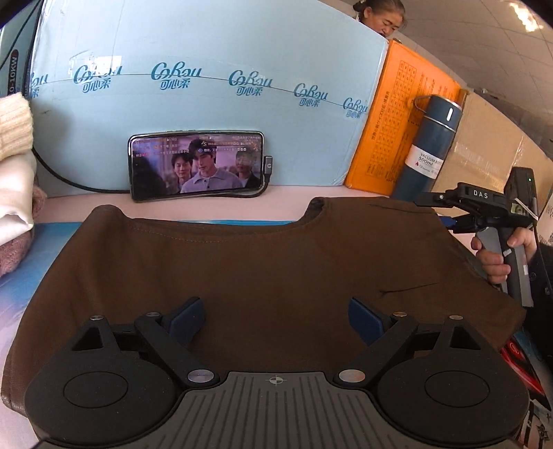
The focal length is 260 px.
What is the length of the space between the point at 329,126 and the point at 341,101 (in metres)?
0.04

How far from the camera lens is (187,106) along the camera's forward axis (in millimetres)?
247

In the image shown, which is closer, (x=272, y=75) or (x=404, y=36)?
(x=272, y=75)

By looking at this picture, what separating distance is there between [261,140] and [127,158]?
0.16 meters

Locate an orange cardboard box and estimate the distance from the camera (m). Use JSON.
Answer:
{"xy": [404, 114], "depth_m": 0.387}

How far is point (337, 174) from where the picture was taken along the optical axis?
1.392 feet

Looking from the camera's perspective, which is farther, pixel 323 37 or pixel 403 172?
pixel 403 172

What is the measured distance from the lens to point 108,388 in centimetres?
4.7

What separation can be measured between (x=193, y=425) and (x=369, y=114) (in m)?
0.45

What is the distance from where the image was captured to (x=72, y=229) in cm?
19.2

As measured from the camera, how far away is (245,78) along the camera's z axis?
0.846 feet

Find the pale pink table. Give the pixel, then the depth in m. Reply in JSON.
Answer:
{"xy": [283, 193], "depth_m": 0.361}

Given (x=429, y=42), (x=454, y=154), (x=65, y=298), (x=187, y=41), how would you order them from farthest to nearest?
1. (x=429, y=42)
2. (x=454, y=154)
3. (x=187, y=41)
4. (x=65, y=298)

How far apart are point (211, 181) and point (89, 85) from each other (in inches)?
7.36

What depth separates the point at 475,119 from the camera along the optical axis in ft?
1.21

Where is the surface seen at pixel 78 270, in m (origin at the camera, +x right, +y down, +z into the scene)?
(-0.121, 0.020, 0.121)

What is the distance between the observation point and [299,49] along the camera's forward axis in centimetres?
25.9

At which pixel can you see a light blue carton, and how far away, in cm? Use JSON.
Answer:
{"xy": [207, 97], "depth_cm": 25.2}

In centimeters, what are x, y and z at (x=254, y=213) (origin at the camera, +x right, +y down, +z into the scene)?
(-2.7, -2.8, 29.8)

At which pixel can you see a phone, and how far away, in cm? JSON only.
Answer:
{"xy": [196, 165], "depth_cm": 27.9}

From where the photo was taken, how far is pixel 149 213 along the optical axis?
25.0 centimetres
